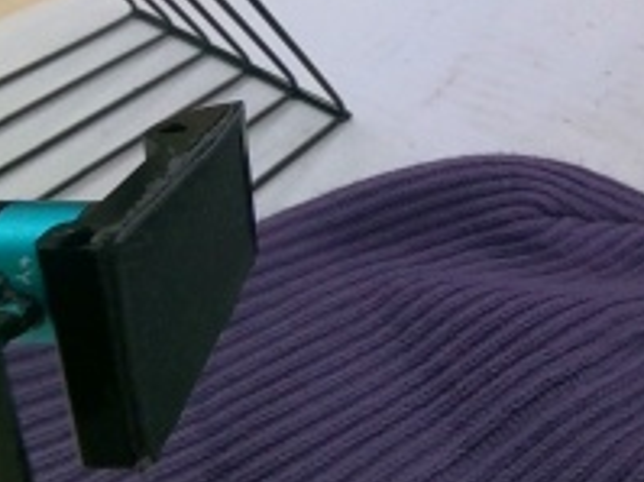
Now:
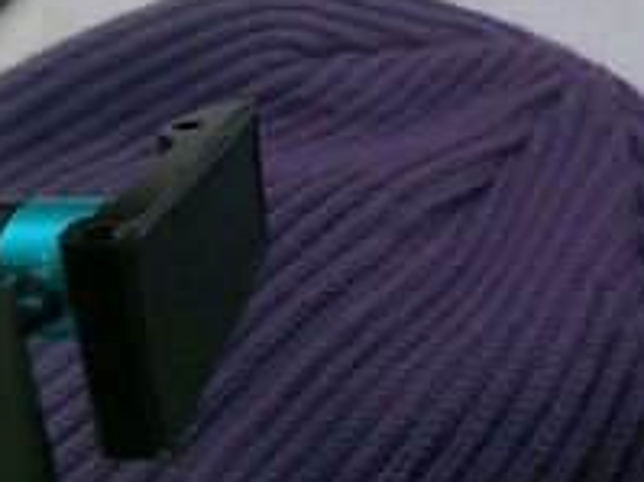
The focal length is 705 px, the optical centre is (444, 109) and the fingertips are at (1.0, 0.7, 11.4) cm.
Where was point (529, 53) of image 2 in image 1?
out of view
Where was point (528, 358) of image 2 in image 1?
out of view
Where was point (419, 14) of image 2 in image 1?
[626, 199]
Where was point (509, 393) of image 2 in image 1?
out of view
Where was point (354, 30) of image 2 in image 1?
[579, 202]
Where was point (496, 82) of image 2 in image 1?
out of view
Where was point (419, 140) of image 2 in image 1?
[625, 286]
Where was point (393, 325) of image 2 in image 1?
[610, 404]
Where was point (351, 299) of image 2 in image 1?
[580, 382]
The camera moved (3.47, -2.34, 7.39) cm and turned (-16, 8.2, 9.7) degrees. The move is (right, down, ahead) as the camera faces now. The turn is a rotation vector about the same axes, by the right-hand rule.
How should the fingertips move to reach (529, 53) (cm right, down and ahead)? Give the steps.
Match in image 1: out of view, so can't triangulate
Depth ≈ 17.9 cm
Right of the camera = (x − centre x) × depth / focal length = (529 − 444) × 17.9 / 705 = 2.2 cm
Down from the camera = (y − centre y) × depth / focal length = (53 − 109) × 17.9 / 705 = -1.4 cm
Offset = (right, down, depth) − fingertips = (2.2, -1.4, 17.9) − (1.0, 0.7, 11.4) = (1.2, -2.1, 6.5) cm
Is that point where the fingertips would close? no
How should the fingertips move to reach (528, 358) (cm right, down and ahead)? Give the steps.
Match in image 1: out of view, so can't triangulate
Depth ≈ 13.4 cm
Right of the camera = (x − centre x) × depth / focal length = (528 − 444) × 13.4 / 705 = 1.6 cm
Down from the camera = (y − centre y) × depth / focal length = (358 − 109) × 13.4 / 705 = 4.7 cm
Offset = (right, down, depth) − fingertips = (1.6, 4.7, 13.4) − (1.0, 0.7, 11.4) = (0.6, 4.0, 2.0) cm
Is that point where the fingertips would close? no
